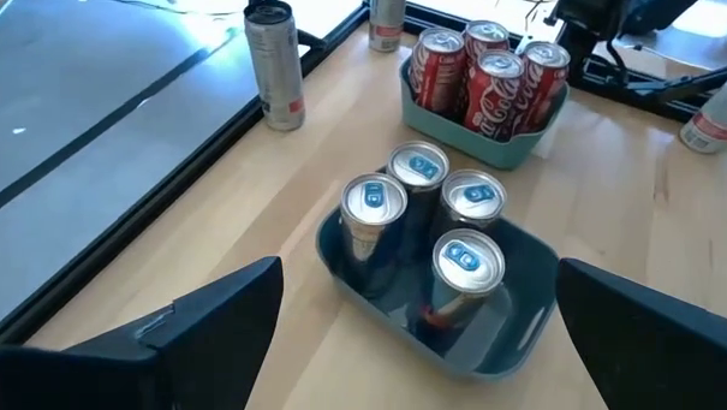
Q: What is the distance between the camera and the spot at pixel 314,375?
A: 0.357 meters.
Q: depth of the spot at pixel 660,381
A: 0.068 meters.
Q: the depth at the spot at pixel 436,379?
A: 0.357 meters.
Q: Compare the depth of the spot at pixel 531,219 and the spot at pixel 105,15; which is closer to the camera?
A: The spot at pixel 531,219.
Q: In this picture, how far from the camera is the spot at pixel 650,273?
A: 0.428 meters.
Q: Distance of the spot at pixel 41,30 from the lens?
A: 2.180 meters.
